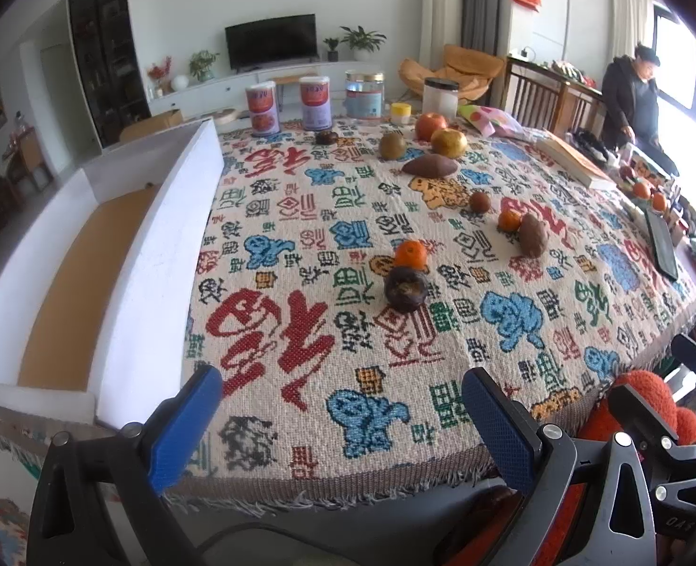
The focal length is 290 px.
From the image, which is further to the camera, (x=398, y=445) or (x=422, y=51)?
(x=422, y=51)

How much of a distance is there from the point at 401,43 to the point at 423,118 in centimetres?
262.8

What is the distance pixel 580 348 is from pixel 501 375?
11.2 centimetres

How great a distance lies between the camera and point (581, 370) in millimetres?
212

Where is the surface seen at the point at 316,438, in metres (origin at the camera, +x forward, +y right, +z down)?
(0.192, -0.022, 0.114)

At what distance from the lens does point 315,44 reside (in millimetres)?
2077

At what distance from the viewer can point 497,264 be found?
30.4cm

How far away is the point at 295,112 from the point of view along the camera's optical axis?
6.991ft

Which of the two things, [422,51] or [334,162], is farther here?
[422,51]

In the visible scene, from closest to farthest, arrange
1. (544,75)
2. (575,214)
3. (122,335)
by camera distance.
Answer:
(122,335), (575,214), (544,75)

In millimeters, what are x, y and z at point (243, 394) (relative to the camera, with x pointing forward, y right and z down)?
(212, -83, 90)

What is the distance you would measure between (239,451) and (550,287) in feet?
1.158

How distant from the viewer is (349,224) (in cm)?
34.8

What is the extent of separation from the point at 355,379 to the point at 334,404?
26 mm

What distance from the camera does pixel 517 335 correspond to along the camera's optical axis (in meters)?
0.242

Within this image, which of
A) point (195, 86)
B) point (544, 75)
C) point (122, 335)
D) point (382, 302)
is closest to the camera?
point (122, 335)

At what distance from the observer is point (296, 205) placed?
37.6 cm

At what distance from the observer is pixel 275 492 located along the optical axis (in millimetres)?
168

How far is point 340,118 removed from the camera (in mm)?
622

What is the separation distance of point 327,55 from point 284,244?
2826mm

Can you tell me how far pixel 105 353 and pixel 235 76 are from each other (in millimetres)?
2922

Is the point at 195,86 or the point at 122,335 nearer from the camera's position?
the point at 122,335

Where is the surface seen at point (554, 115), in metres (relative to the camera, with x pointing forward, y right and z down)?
(1.411, 1.460, -1.170)
